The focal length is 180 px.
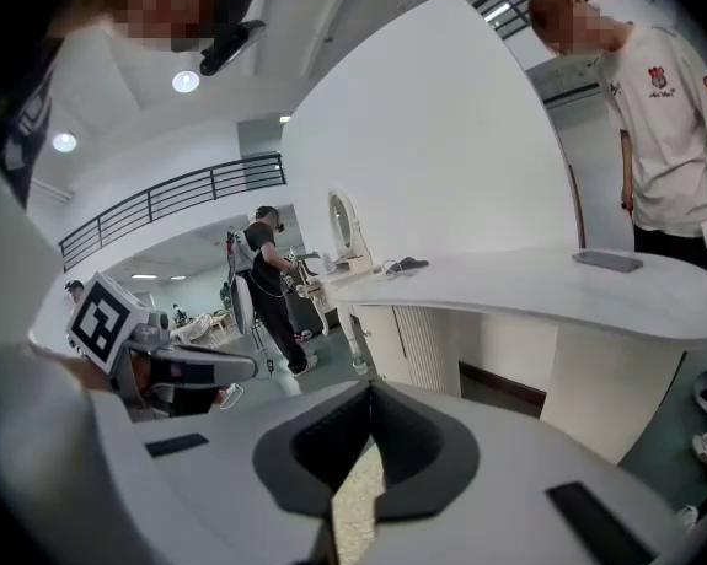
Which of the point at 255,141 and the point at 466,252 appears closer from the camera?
the point at 466,252

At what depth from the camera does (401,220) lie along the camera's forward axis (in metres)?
1.140

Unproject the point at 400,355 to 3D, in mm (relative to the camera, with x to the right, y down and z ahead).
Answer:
(172, 274, 647)

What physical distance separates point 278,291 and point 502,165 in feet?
5.521

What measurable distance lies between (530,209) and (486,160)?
0.870 ft

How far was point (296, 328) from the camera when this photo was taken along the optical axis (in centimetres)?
235.7

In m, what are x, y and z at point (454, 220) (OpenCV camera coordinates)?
(0.485, -0.307, 0.803)

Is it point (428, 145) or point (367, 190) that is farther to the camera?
point (367, 190)

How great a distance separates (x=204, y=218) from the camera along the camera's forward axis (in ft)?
10.750

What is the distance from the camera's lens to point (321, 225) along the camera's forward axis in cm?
252.3

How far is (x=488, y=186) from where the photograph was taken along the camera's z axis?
0.597 meters

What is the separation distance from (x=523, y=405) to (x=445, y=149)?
4.323 feet

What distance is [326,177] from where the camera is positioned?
1923 mm

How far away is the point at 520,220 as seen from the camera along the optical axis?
1.738ft

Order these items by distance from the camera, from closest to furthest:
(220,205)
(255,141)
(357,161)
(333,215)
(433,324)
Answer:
1. (433,324)
2. (357,161)
3. (333,215)
4. (220,205)
5. (255,141)

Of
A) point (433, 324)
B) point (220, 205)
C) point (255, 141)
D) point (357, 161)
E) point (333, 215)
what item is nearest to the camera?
point (433, 324)

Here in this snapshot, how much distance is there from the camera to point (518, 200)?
0.512 metres

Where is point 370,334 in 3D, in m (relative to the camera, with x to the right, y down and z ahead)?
(0.066, 0.206, 0.708)

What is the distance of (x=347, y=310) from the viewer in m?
1.411

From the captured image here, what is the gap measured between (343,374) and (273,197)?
155.81 inches

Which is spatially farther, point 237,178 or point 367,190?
point 237,178

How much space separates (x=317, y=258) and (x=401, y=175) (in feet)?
6.102

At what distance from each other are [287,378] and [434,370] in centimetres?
144.9
